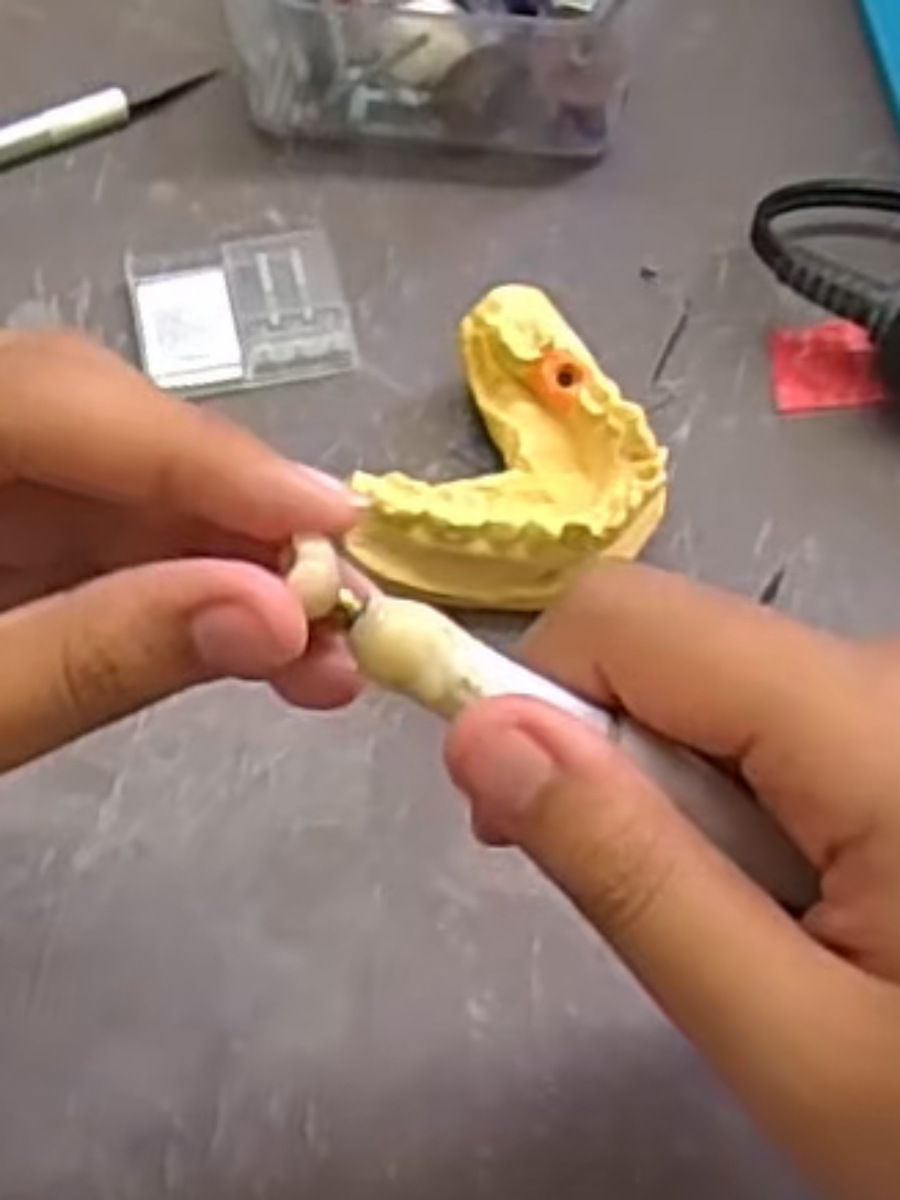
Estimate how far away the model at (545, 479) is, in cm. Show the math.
Edge pixels: (559, 307), (372, 573)
Physical span ≈ 6.2 cm
Span in pixels = √((559 − 372)² + (573 − 307)²) = 325 px
Focal length ≈ 1660 px
Depth = focal length × physical span / span in pixels = 1660 × 6.2 / 325 = 31.7 cm
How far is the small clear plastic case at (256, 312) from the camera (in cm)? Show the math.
Edge pixels: (134, 333), (346, 297)
Physical span ≈ 4.5 cm
Span in pixels = √((346 − 134)² + (333 − 297)²) = 215 px
Depth = focal length × physical span / span in pixels = 1660 × 4.5 / 215 = 34.7 cm
